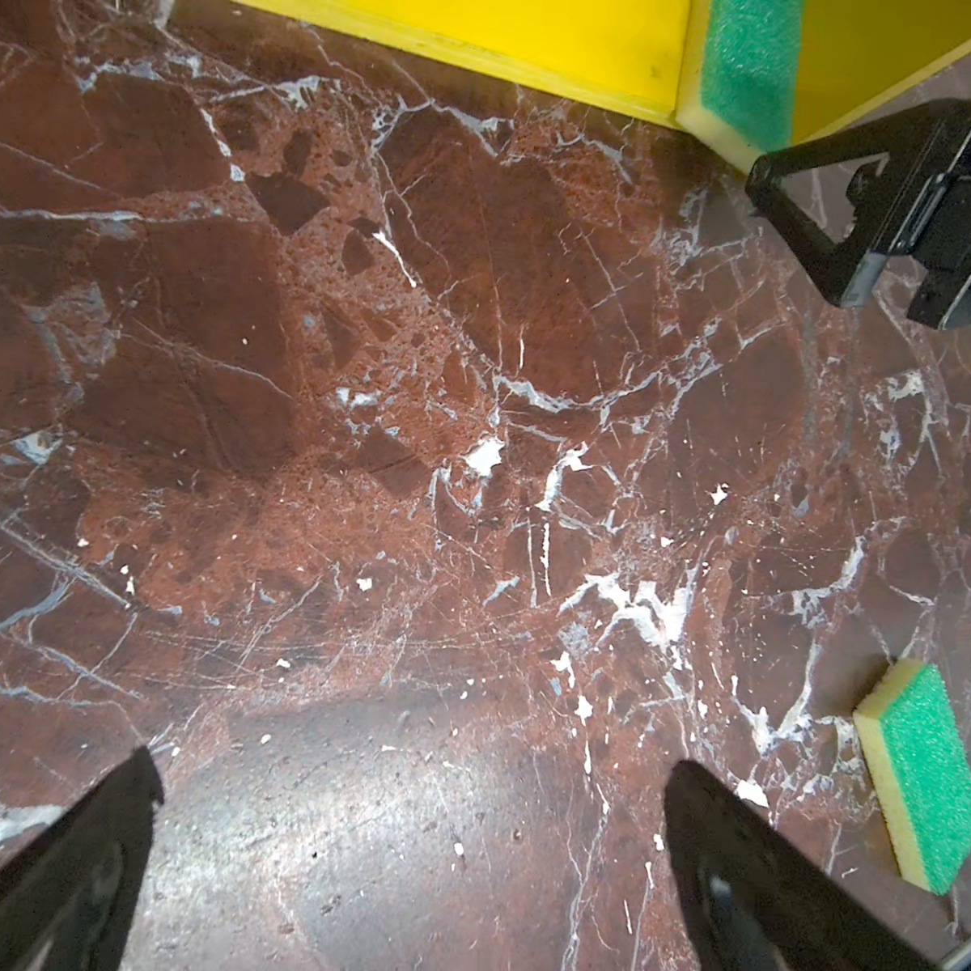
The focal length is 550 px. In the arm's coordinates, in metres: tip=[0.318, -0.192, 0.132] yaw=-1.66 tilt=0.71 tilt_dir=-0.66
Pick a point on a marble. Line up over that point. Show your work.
Marble: at (262, 399)
Going straight down, the gripper lands at: (270, 662)
Gap right in the image ≈ -0.005 m
Gap up in the image ≈ 0.094 m
Image right, in the arm's axes = (cos(yaw), sin(yaw)) = (cos(-1.66), sin(-1.66)) = (-0.089, -0.996)
Image up, in the arm's axes = (-sin(yaw), cos(yaw)) = (0.996, -0.089)
Move = gap right · image right + gap up · image up = -0.005 · (-0.089, -0.996) + 0.094 · (0.996, -0.089) = (0.094, -0.003) m
Target = tip + move = (0.318, -0.192) + (0.094, -0.003) = (0.412, -0.195) m
Length of the move = √(0.094² + (-0.003)²) = 0.094 m
Already lined up (within 0.02 m)? 0.094 ≥ 0.02, so no
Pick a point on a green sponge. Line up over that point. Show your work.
Green sponge: at (915, 756)
Going straight down, the gripper lands at: (270, 662)
Gap right in the image ≈ 0.398 m
Gap up in the image ≈ -0.085 m
Image right, in the arm's axes = (cos(yaw), sin(yaw)) = (cos(-1.66), sin(-1.66)) = (-0.089, -0.996)
Image up, in the arm's axes = (-sin(yaw), cos(yaw)) = (0.996, -0.089)
Move = gap right · image right + gap up · image up = 0.398 · (-0.089, -0.996) + (-0.085) · (0.996, -0.089) = (-0.120, -0.389) m
Target = tip + move = (0.318, -0.192) + (-0.120, -0.389) = (0.198, -0.581) m
Length of the move = √((-0.120)² + (-0.389)²) = 0.407 m
Already lined up (within 0.02 m)? 0.407 ≥ 0.02, so no
